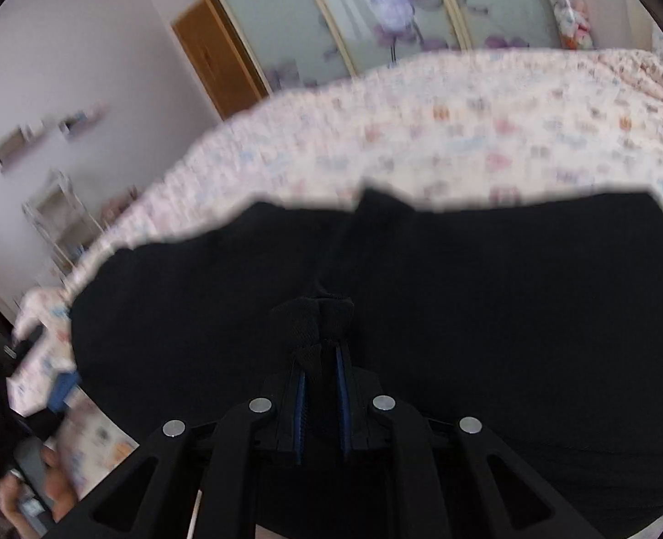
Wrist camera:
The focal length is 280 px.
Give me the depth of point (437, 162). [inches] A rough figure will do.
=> about 11 inches
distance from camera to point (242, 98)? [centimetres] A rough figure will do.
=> about 242 centimetres
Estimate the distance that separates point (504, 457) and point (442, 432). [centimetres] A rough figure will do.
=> about 2 centimetres
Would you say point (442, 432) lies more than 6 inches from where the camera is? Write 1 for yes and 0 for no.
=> 0
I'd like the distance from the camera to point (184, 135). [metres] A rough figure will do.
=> about 2.52 metres
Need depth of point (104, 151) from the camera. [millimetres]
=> about 1709 millimetres
